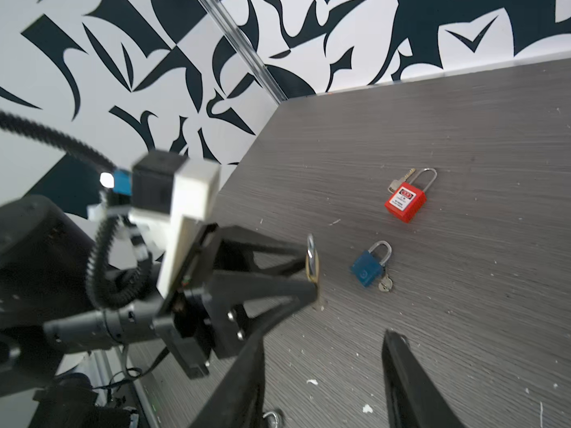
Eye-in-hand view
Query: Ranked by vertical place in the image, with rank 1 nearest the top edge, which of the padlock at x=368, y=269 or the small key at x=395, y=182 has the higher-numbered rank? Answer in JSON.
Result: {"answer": "the padlock"}
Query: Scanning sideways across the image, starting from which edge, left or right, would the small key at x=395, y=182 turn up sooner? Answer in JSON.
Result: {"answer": "right"}
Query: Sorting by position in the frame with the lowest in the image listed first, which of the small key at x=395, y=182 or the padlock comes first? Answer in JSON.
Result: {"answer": "the padlock"}
